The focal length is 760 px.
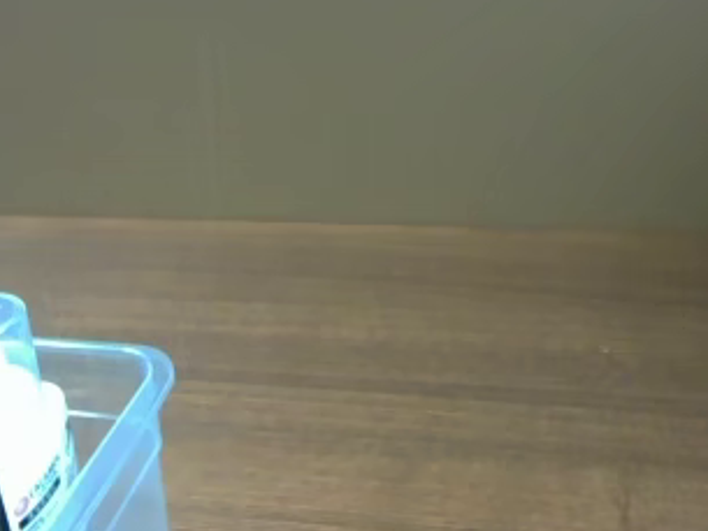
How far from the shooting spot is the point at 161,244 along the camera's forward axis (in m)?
0.625

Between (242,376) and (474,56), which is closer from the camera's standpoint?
(242,376)

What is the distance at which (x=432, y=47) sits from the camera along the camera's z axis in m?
0.570

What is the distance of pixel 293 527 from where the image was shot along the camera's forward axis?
0.346 m

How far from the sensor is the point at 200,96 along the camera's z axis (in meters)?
0.614

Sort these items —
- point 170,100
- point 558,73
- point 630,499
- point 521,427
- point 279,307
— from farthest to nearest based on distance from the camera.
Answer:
point 170,100 > point 558,73 > point 279,307 > point 521,427 > point 630,499

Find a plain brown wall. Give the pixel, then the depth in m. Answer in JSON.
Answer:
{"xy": [395, 3], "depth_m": 0.559}

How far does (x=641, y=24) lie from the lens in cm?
54.0

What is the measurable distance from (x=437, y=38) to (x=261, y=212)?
21.2 cm

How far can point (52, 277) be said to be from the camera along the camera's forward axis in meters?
0.576

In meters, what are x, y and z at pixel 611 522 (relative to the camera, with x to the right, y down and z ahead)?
(0.117, 0.116, 0.339)

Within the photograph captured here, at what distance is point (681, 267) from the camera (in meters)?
0.554

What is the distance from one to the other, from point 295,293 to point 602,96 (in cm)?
27.9

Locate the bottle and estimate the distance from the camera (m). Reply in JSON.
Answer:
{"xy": [1, 427], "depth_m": 0.244}

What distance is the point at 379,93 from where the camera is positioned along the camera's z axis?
59.3cm

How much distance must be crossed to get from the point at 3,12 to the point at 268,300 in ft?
1.064

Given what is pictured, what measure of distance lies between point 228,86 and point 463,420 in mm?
343

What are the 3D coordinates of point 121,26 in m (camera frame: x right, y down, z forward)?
(-0.183, -0.190, 0.596)

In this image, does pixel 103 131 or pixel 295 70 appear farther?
pixel 103 131
